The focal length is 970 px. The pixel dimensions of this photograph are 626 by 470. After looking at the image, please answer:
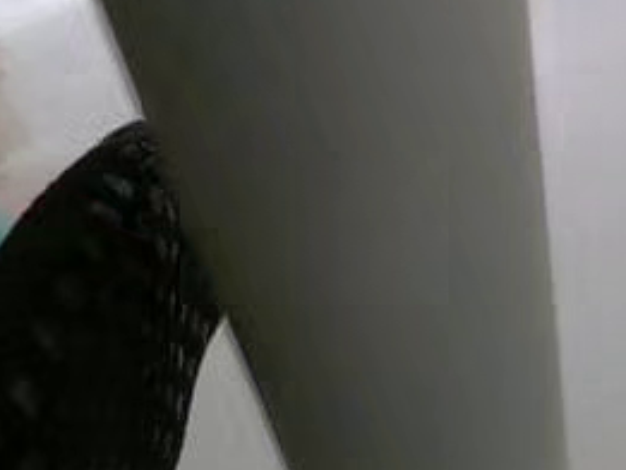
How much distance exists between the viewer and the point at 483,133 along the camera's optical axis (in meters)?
0.071

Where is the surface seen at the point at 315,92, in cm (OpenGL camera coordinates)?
(0.0, 1.0, -6.7)

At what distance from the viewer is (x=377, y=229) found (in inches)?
2.87

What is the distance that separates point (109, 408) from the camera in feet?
0.237

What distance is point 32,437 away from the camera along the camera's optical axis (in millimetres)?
66

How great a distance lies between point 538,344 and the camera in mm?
88

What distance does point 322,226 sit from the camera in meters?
0.073

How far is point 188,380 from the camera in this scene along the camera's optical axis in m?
0.085

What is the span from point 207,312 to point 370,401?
16mm

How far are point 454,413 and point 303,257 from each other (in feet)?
0.066

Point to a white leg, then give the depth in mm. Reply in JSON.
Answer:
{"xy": [332, 68], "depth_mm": 66}

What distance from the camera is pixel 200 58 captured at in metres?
0.067

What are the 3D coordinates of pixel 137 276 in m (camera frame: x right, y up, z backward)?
(-0.013, -0.003, -0.078)

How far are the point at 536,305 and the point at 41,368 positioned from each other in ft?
0.134
